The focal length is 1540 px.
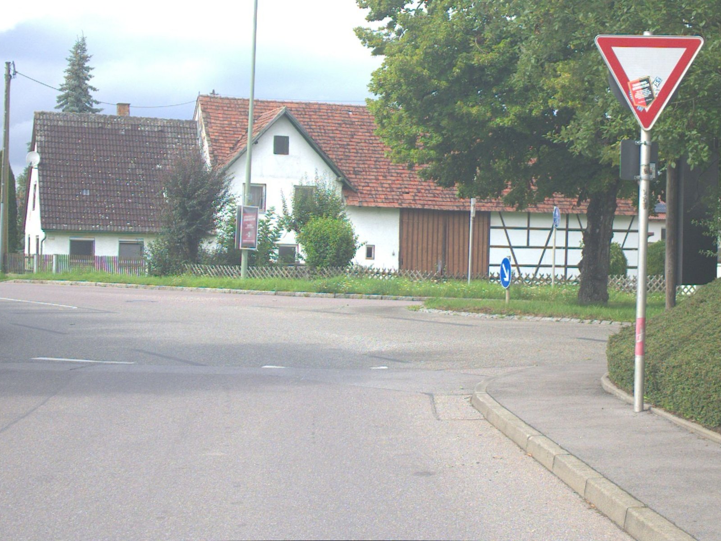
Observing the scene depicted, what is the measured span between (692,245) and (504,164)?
1691cm

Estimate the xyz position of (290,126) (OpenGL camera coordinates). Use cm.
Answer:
(-306, 623, -6744)

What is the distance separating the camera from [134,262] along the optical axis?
54907mm

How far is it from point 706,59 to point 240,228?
43.2 meters

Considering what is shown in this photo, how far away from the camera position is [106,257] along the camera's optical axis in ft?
184

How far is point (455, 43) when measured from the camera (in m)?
29.1

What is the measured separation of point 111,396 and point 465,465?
206 inches

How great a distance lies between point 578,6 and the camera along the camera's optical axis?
1424 cm

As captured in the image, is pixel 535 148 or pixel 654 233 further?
pixel 654 233

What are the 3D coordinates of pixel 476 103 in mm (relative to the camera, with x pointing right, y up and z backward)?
(2173, 3120, -29005)

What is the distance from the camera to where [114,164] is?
221ft

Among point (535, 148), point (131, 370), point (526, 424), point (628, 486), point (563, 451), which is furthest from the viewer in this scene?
point (535, 148)

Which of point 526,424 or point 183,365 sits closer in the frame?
point 526,424

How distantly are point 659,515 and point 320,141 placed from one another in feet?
197

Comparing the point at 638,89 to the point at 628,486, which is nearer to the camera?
the point at 628,486

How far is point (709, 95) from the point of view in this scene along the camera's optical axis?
13803 mm

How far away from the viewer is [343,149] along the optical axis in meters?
70.1

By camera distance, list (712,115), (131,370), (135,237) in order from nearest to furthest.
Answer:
(712,115) → (131,370) → (135,237)

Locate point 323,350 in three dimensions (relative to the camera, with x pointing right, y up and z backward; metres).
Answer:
(-0.49, -1.05, -20.50)

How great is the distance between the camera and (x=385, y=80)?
30.5 metres

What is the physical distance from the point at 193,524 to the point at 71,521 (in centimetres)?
67

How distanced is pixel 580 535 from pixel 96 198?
59149 millimetres

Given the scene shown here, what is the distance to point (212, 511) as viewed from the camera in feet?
28.3
